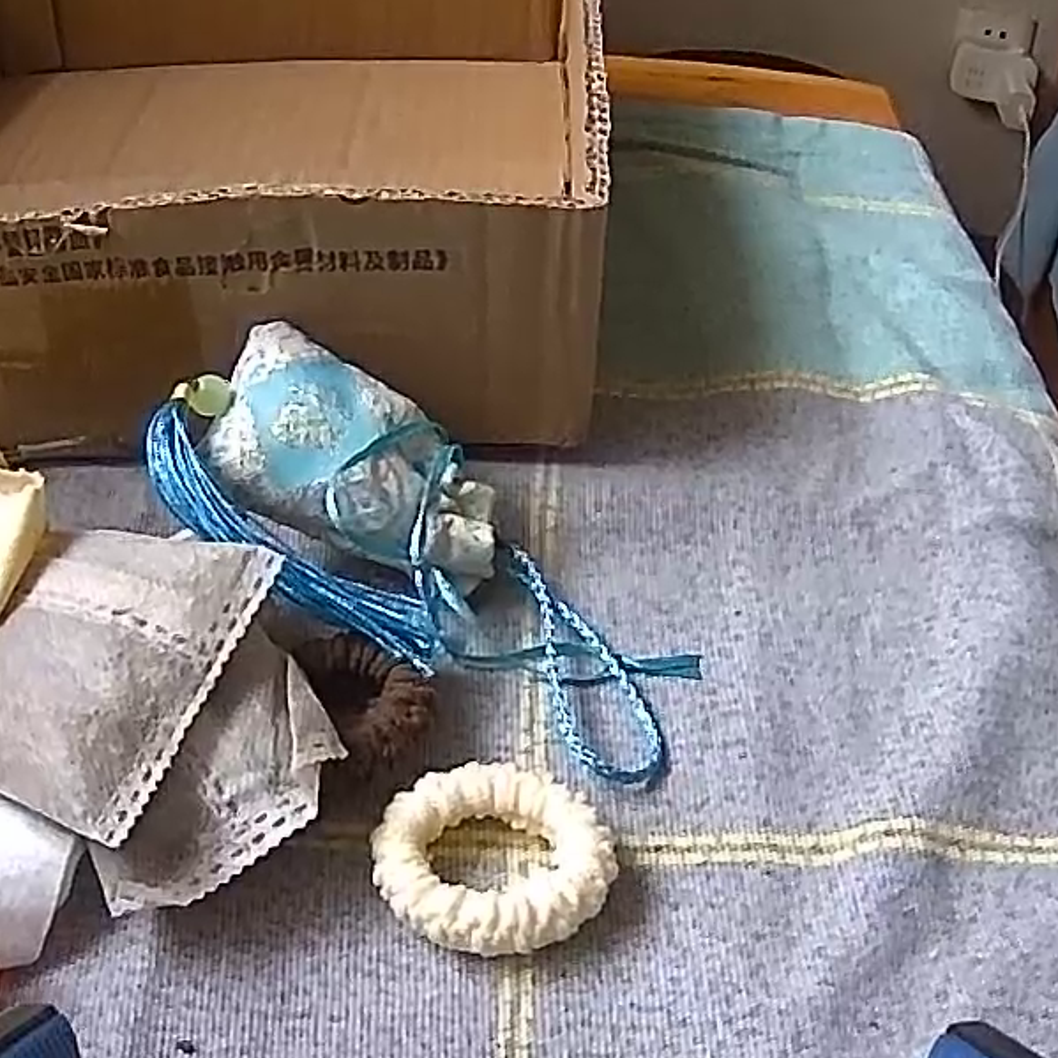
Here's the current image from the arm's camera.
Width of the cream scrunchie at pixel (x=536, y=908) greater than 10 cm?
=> no
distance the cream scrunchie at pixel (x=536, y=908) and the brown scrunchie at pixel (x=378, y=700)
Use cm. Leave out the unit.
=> 5.7
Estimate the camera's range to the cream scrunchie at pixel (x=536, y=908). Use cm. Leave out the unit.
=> 24.5
